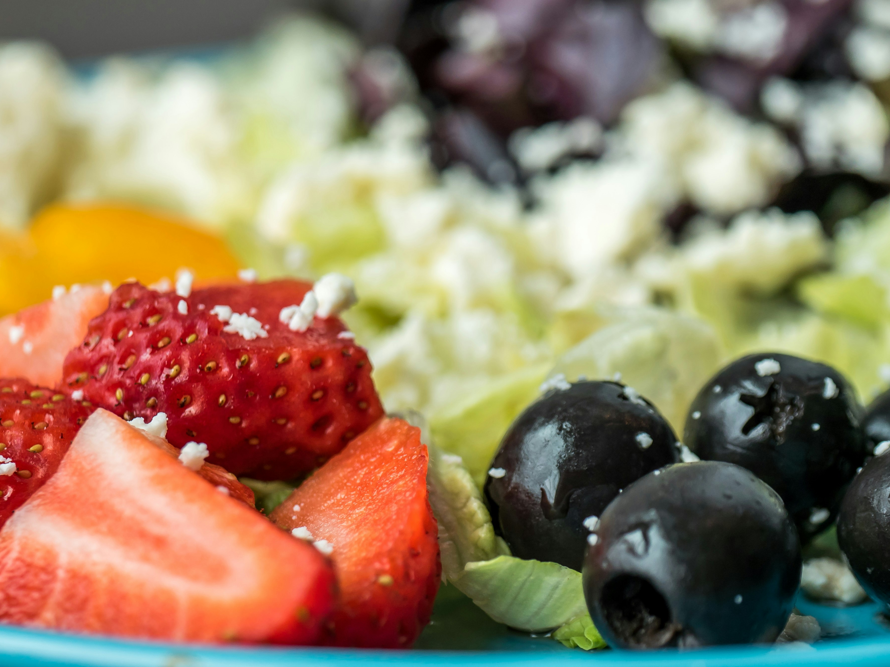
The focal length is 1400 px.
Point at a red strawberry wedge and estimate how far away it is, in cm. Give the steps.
Location: (145, 555)
Edge pixels: (0, 534), (333, 580)
Apparent size = sqrt((333 - 0)^2 + (580 - 534)^2) = 336 px
Physical size: about 2.6 cm
Distance from the camera = focal length * physical size / apparent size = 1400 * 2.6 / 336 = 10.8 cm
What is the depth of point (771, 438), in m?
0.126
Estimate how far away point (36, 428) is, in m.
0.119
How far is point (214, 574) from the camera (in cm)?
10.4
